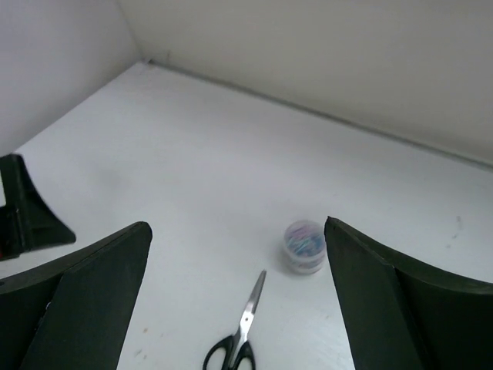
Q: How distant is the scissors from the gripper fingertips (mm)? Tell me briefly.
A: Distance from the claw tips to the scissors is estimated at 290 mm.
